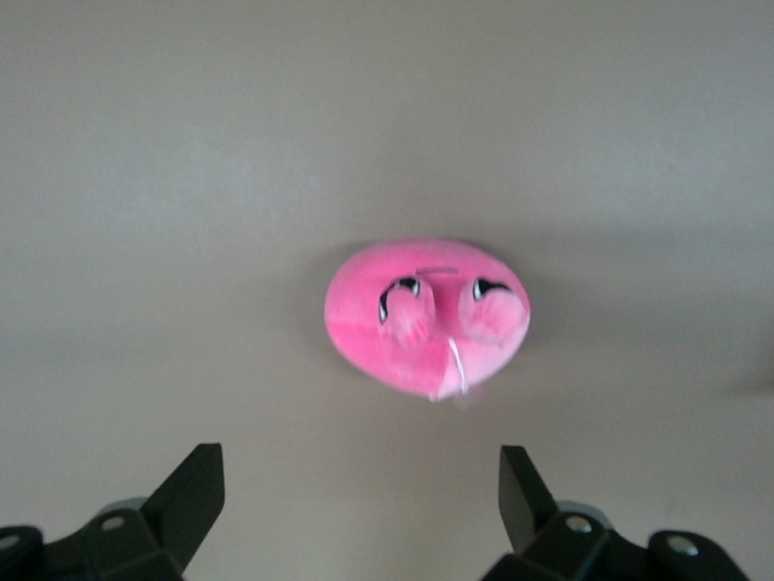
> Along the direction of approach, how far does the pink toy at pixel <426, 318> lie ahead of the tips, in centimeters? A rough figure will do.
18
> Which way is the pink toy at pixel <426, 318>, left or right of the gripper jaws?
right
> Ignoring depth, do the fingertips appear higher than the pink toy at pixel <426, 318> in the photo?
no
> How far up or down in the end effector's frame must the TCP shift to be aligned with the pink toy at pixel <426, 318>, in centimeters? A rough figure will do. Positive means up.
3
